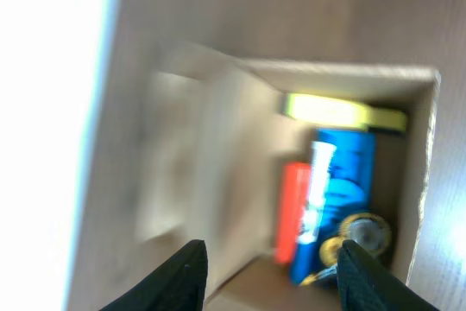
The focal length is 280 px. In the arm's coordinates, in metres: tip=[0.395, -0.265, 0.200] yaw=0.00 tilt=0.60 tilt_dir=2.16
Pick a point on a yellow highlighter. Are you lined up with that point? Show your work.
Yellow highlighter: pixel (328, 111)
Spot straight below the gripper: (336, 199)
Offset right in the image ~ -0.009 m
Offset up in the image ~ 0.084 m
Image right, in the arm's axes = (cos(yaw), sin(yaw)) = (cos(0.00), sin(0.00)) = (1.000, 0.000)
Image up, in the arm's axes = (-sin(yaw), cos(yaw)) = (0.000, 1.000)
Move = offset right * image right + offset up * image up = -0.009 * (1.000, 0.000) + 0.084 * (0.000, 1.000) = (-0.009, 0.084) m
New position = tip + move = (0.395, -0.265) + (-0.009, 0.084) = (0.386, -0.181) m
Length of the move = sqrt((-0.009)**2 + 0.084**2) = 0.084 m
Lined up (within 0.02 m)? 0.084 >= 0.02, so no
